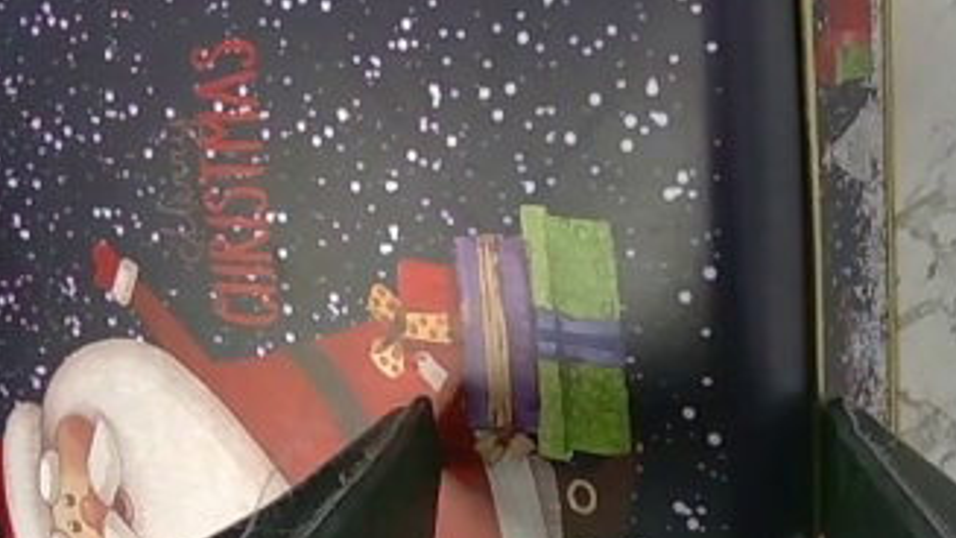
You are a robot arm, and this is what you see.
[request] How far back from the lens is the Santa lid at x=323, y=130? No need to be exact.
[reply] 6 inches.
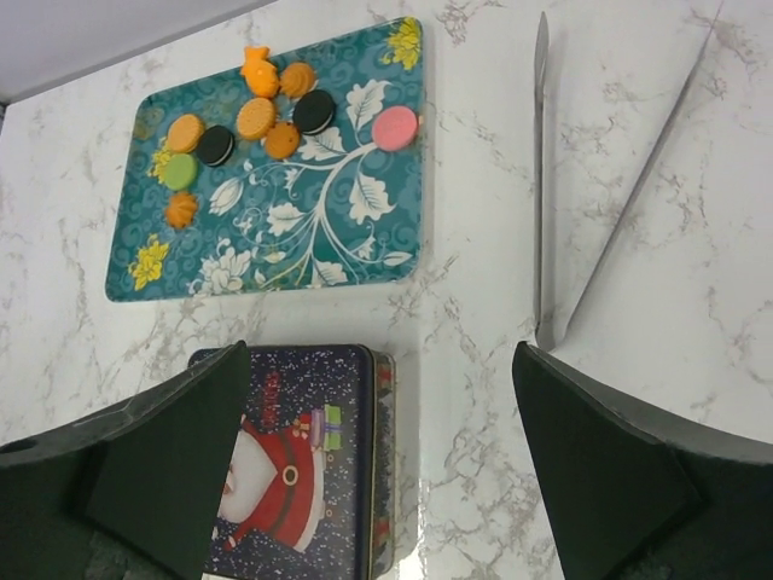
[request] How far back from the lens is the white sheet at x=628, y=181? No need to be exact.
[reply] 14 inches.
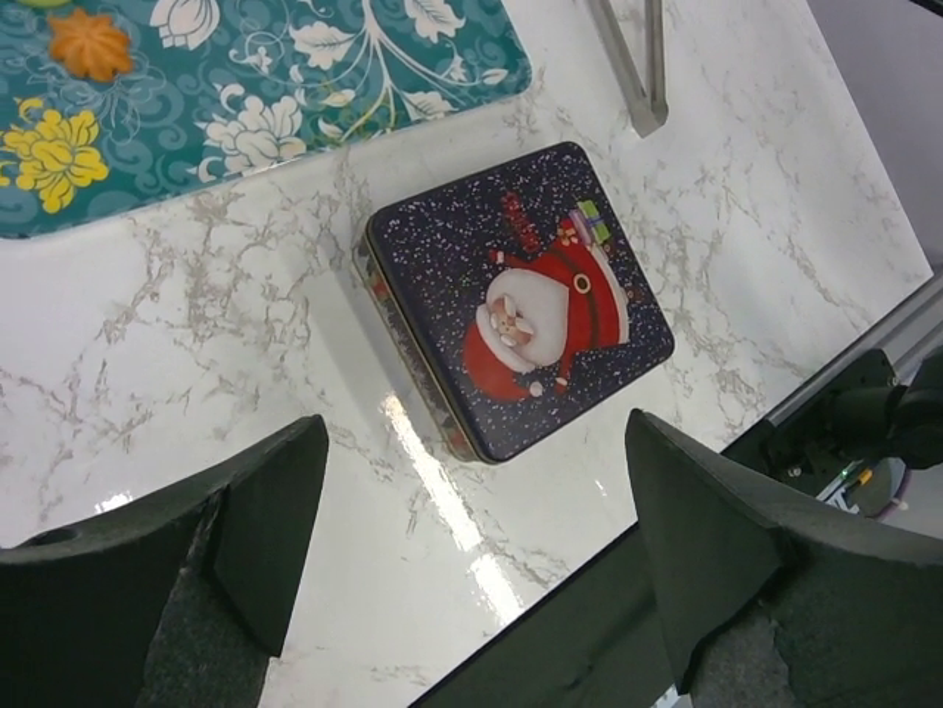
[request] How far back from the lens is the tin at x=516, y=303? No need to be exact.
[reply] 14 inches.
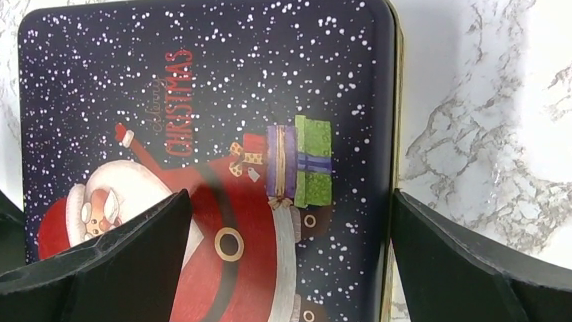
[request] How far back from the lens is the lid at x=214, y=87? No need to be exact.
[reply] 6 inches.
